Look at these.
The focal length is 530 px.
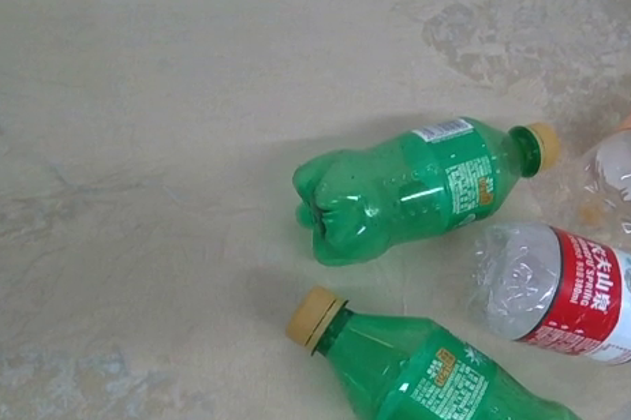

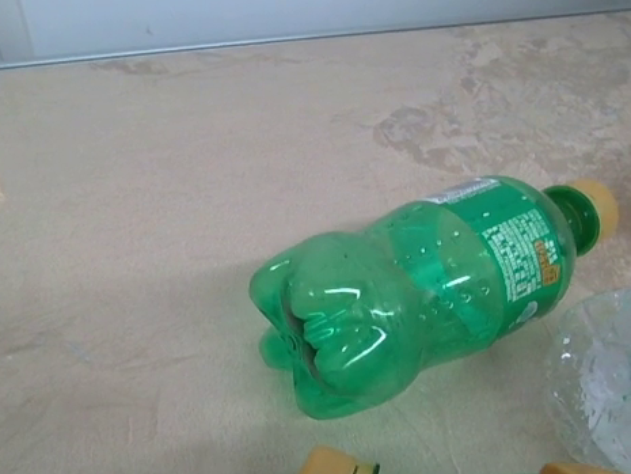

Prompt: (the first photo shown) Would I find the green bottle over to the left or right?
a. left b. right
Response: b. right

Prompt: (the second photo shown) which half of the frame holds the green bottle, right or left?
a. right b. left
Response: a. right

